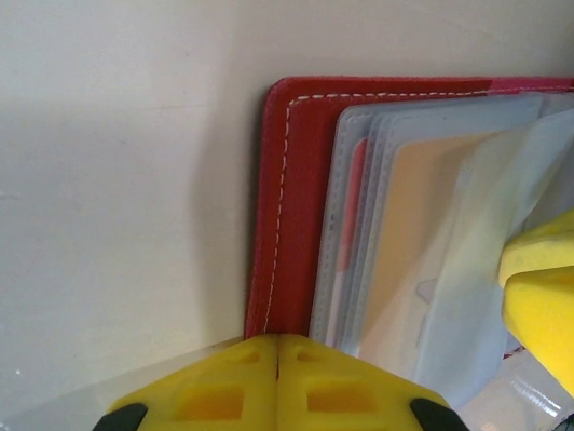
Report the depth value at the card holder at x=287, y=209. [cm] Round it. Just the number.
8

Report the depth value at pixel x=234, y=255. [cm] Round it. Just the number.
8

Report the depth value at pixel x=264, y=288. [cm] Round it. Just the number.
8

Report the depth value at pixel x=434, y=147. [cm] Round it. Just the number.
9

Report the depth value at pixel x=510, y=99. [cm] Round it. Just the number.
10

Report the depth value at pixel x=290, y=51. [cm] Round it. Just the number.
7

